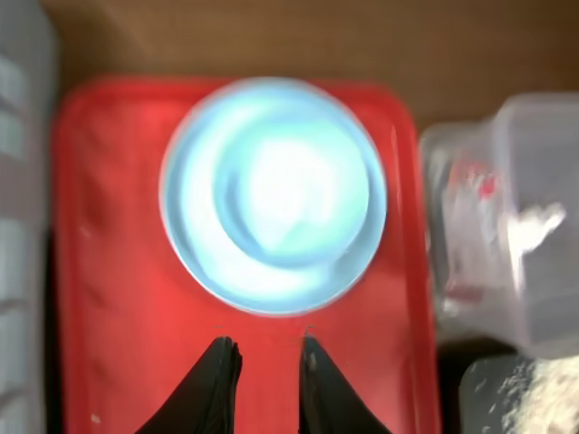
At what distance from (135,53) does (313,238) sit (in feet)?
0.669

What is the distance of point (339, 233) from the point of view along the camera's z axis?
1.074ft

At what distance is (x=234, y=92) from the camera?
308mm

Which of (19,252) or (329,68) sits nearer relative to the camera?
(19,252)

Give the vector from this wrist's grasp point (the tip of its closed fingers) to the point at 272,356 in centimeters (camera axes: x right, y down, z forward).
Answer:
(-0.9, 7.9, 22.3)

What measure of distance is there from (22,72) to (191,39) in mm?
132

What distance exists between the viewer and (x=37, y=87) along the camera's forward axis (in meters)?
0.252

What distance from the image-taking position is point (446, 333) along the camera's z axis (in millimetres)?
364

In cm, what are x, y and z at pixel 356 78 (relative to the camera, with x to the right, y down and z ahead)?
(5.9, -12.4, 35.4)

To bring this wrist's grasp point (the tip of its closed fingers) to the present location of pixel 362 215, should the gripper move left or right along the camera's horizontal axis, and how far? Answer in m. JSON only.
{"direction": "right", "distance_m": 0.065}

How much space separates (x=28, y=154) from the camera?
23.9cm

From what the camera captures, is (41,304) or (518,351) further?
(518,351)

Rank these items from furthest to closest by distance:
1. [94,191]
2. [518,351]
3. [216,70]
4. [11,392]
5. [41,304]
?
[518,351] > [216,70] > [94,191] > [41,304] > [11,392]

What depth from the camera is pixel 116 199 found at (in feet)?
0.951

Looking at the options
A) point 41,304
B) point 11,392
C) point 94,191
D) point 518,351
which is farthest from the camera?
point 518,351

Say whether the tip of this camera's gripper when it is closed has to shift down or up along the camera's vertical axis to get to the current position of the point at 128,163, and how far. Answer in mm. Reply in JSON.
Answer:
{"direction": "up", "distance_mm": 75}

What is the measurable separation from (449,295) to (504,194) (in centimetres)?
11.4

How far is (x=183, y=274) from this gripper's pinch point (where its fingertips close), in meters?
0.220

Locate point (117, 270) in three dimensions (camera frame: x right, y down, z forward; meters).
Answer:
(-0.129, 0.040, 0.287)

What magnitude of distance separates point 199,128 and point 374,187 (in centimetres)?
15.1

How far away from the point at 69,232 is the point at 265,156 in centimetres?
15.9

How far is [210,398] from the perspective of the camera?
74 mm

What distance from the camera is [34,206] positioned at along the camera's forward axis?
24.7cm

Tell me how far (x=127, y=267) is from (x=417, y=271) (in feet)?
0.803

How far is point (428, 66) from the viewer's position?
1.235ft

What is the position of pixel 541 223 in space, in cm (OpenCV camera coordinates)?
(22.8, 0.6, 36.5)

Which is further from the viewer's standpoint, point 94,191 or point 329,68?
point 329,68
